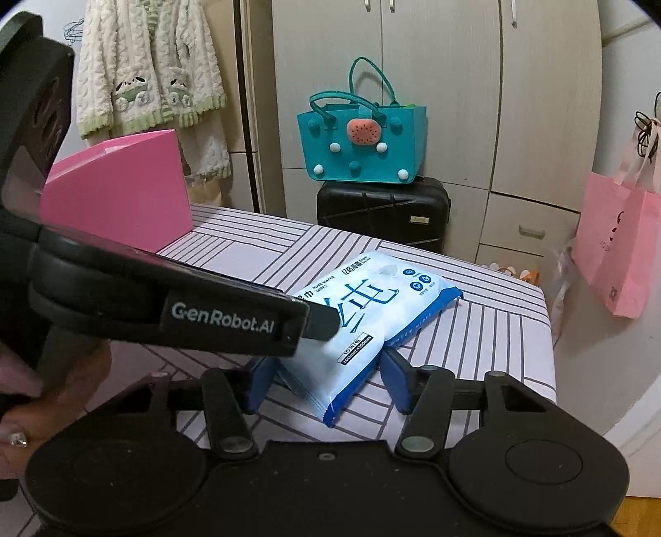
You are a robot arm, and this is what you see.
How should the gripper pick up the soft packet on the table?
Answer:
Close the jaws gently around its sides so the soft packaging isn't squashed or torn.
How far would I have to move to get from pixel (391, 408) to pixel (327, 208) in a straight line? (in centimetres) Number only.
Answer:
72.4
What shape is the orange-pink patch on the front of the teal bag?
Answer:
A rounded oval
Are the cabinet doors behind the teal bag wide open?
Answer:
No, they're closed.
